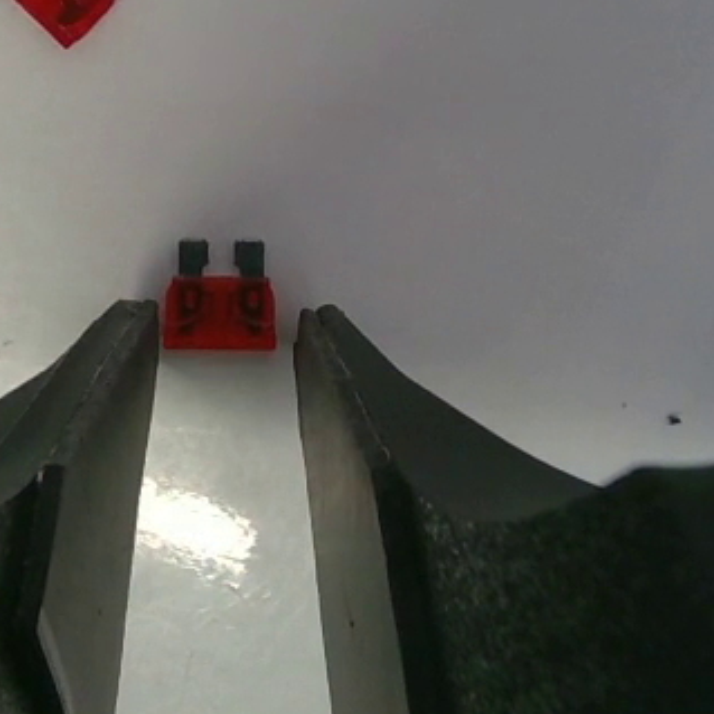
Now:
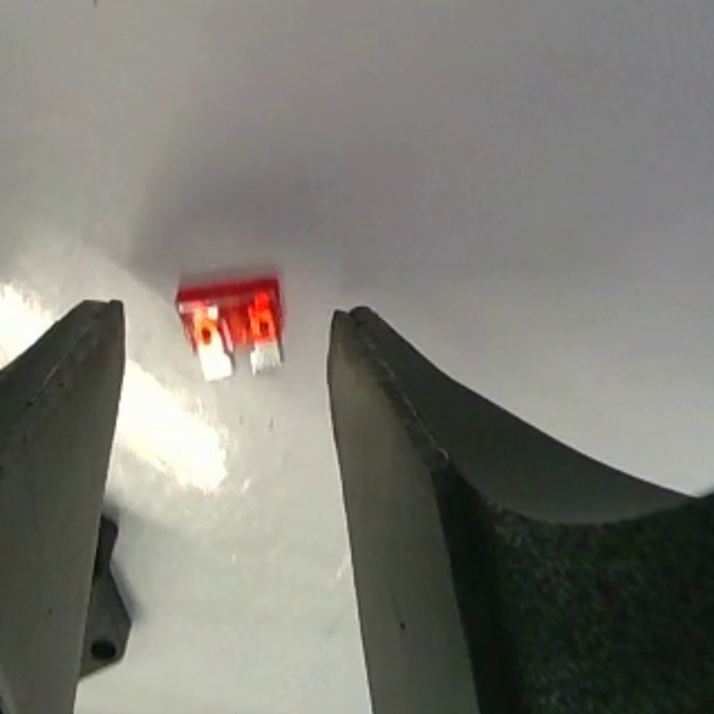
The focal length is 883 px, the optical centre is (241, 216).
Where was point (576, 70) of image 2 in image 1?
[194, 119]
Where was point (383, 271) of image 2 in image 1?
hidden
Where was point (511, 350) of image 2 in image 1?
[251, 411]
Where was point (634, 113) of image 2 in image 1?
[269, 142]
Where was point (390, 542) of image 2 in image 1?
on the gripper
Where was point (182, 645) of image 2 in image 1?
out of view
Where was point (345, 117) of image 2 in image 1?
out of view
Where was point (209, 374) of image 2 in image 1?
out of view
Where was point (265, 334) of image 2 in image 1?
hidden
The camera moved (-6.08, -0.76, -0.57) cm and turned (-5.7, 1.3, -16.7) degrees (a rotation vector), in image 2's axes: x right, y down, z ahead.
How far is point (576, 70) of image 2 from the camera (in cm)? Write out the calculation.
Same point in image 1: (194, 119)
Lens distortion: small
Corrected for the turn = (194, 119) rotated by (5.7, -1.3, 16.7) degrees = (216, 17)
Parallax in x = 216 − 576 = -360 px
Pixels from centre = 216 − 241 = -25 px
Depth = (focal length × move right − pixels from centre × move ahead) ÷ parallax = (883 × (-6.08) − (-25) × (-0.57)) ÷ (-360) = (-5368.64 − 14.25) ÷ (-360) = -5382.89 ÷ (-360) = 15.0 cm
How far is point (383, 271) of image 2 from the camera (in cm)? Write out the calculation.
Same point in image 1: hidden, so can't triangulate
Depth by eye ≈ 16.3 cm
